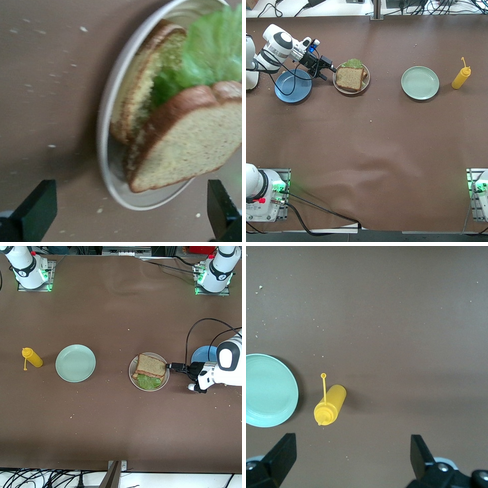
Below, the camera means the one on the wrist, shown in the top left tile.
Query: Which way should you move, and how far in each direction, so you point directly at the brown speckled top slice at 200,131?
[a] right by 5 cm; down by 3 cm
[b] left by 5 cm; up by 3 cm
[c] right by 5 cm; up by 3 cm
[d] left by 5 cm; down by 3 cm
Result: c
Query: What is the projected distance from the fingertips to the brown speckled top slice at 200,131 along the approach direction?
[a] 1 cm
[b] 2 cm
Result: b
